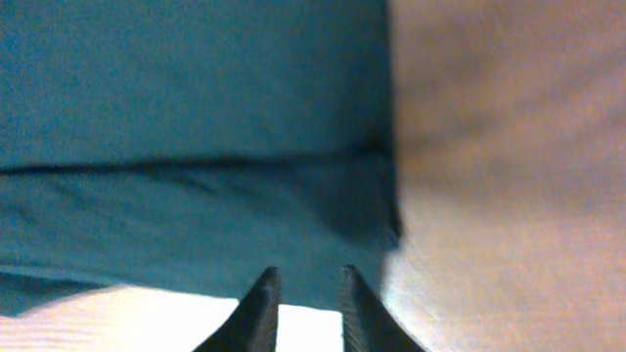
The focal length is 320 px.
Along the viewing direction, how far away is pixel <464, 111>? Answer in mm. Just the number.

143

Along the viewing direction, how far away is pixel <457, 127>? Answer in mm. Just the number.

144

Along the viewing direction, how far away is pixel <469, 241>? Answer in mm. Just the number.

146

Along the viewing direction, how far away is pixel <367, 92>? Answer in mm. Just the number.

151

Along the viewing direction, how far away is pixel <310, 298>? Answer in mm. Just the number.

164

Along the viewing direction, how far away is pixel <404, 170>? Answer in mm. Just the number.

150

